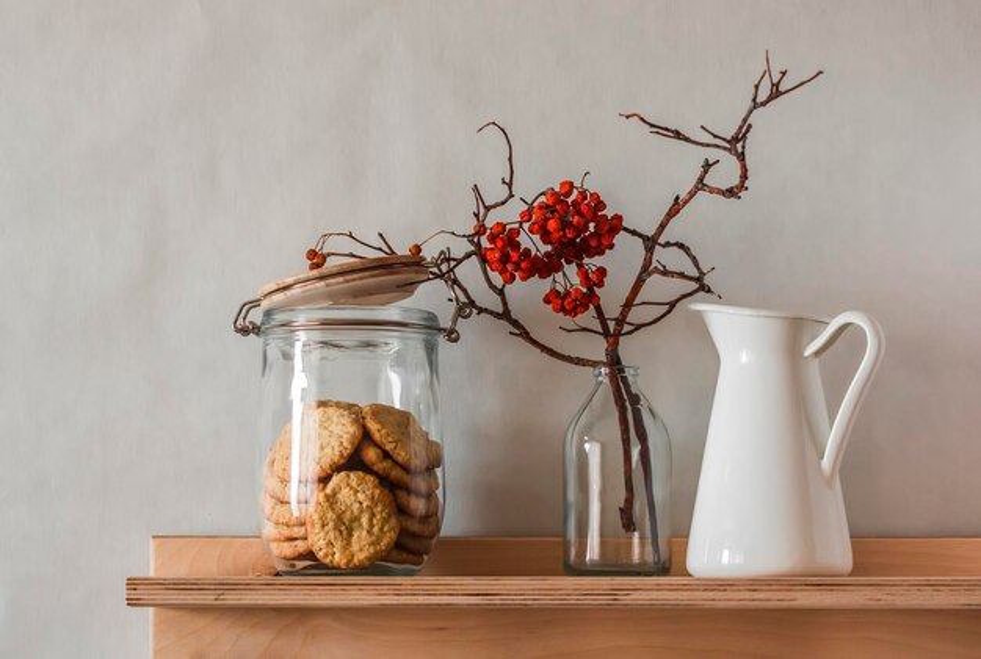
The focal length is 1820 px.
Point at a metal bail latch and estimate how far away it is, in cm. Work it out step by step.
Position in the image: (456, 315)
Opposite edges: (452, 342), (455, 288)
Apparent size = sqrt((455 - 452)^2 + (342 - 288)^2) = 54 px
Real size: about 4.5 cm
Depth = focal length * real size / apparent size = 1820 * 4.5 / 54 = 151.7 cm
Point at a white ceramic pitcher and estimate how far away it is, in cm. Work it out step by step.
Position in the image: (776, 448)
Opposite edges: (760, 573), (789, 313)
Apparent size = sqrt((789 - 760)^2 + (573 - 313)^2) = 262 px
Real size: about 20.6 cm
Depth = focal length * real size / apparent size = 1820 * 20.6 / 262 = 143.1 cm
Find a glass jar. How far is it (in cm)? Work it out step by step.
Position in the image: (350, 439)
Opposite edges: (350, 307), (353, 573)
Apparent size = sqrt((353 - 350)^2 + (573 - 307)^2) = 266 px
Real size: about 21.2 cm
Depth = focal length * real size / apparent size = 1820 * 21.2 / 266 = 145.1 cm
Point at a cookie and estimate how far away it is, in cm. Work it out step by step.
Position in the image: (351, 522)
Opposite edges: (337, 567), (367, 475)
Apparent size = sqrt((367 - 337)^2 + (567 - 475)^2) = 97 px
Real size: about 7.5 cm
Depth = focal length * real size / apparent size = 1820 * 7.5 / 97 = 140.7 cm
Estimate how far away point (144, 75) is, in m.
1.613
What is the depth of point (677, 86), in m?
1.613
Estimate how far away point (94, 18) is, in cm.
161.6
